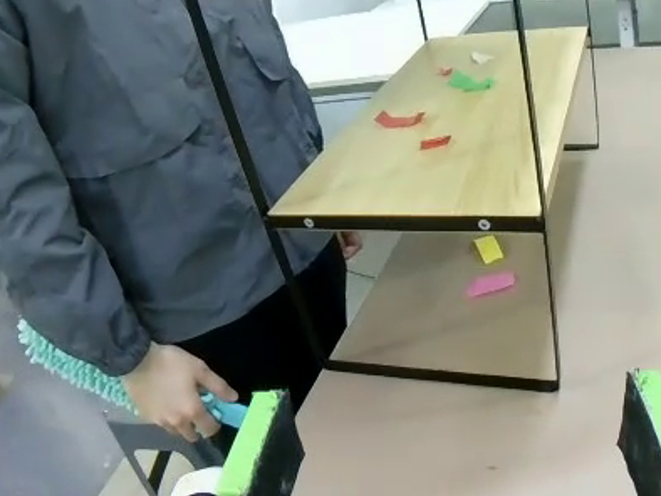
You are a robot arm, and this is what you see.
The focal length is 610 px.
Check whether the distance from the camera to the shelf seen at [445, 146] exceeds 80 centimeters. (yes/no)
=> no
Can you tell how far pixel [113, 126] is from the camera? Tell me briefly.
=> Approximately 50.6 centimeters.
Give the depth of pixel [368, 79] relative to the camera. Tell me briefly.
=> 118.7 centimeters from the camera.
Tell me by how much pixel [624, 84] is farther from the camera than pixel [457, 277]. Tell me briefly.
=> It's 25.5 centimeters farther away.
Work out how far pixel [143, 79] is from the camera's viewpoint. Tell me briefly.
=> It's roughly 50.4 centimeters from the lens.
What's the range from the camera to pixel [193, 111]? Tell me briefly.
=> The depth is 54.6 centimeters.
